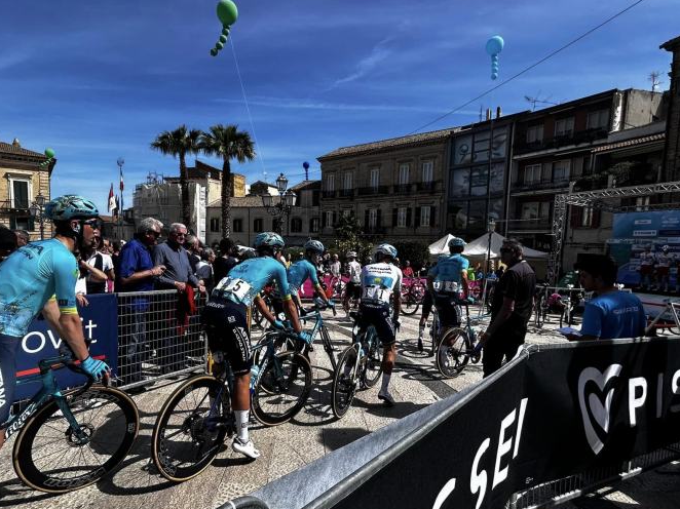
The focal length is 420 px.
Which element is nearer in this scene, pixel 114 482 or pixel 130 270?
pixel 114 482

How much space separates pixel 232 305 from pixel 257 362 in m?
0.91

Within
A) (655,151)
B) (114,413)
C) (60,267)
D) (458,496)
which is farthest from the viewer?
(655,151)

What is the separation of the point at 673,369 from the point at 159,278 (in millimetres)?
5197

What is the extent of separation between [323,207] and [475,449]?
42692 millimetres

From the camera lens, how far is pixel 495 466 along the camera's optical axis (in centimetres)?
196

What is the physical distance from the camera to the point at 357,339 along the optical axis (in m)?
4.78

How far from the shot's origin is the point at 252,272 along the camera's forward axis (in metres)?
3.46

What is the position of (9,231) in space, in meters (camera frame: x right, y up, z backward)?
(-3.66, 0.25, -4.33)

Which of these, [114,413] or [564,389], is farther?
[114,413]

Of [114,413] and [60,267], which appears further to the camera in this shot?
[114,413]

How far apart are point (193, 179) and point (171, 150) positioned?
78.3 feet

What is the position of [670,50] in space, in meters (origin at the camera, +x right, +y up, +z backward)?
(14.82, 9.14, -20.93)

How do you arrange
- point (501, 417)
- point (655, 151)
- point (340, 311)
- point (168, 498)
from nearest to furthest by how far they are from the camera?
point (501, 417) → point (168, 498) → point (340, 311) → point (655, 151)

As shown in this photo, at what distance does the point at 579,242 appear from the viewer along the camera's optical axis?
88.1 ft

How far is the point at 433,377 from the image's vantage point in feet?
20.0

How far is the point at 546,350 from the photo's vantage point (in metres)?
2.40

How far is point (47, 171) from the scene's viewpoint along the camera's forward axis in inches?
1711

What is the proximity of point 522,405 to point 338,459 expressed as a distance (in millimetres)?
1291

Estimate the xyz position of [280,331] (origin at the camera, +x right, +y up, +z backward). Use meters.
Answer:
(-0.59, -0.77, -4.03)

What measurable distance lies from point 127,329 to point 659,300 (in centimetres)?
1815

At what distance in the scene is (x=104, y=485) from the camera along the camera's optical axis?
285cm

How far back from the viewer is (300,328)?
418cm
